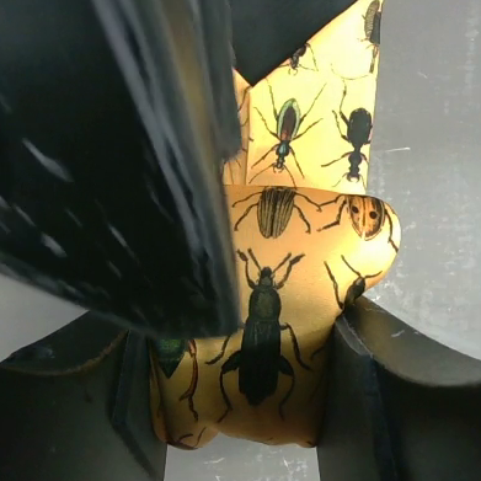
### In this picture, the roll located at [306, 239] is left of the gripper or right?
Easy: right.

